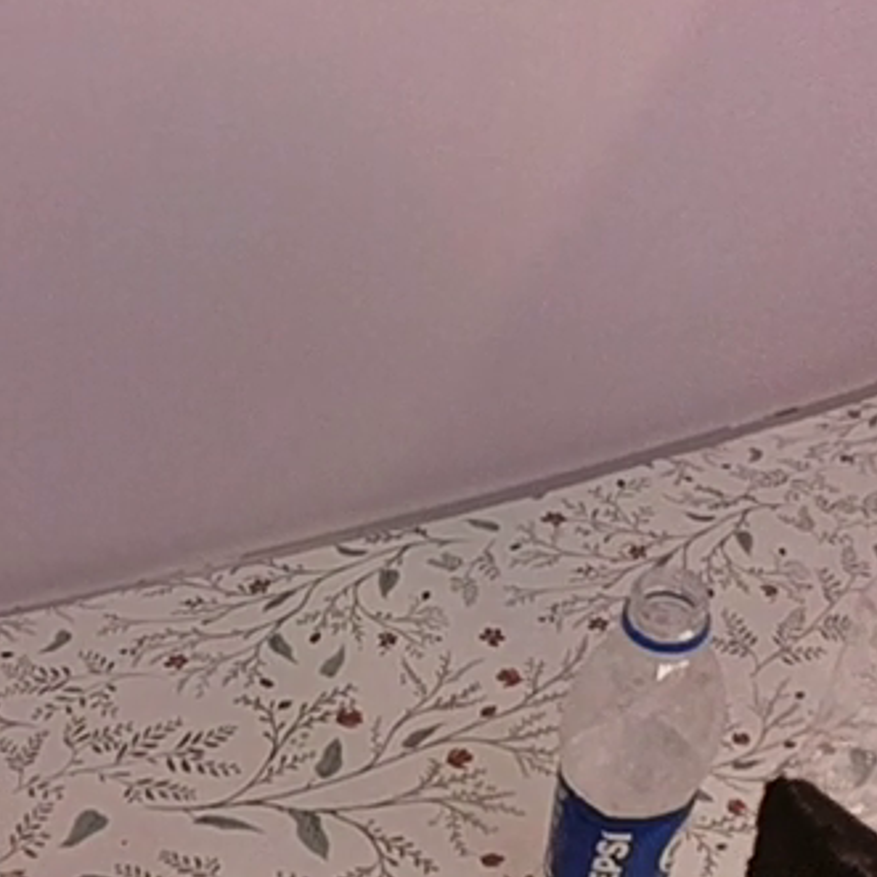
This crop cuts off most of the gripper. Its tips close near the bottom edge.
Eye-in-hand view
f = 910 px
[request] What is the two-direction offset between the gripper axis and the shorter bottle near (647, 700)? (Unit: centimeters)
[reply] right: 9.4; down: 13.0
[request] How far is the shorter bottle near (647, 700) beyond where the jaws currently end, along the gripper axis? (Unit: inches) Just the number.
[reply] 5.8
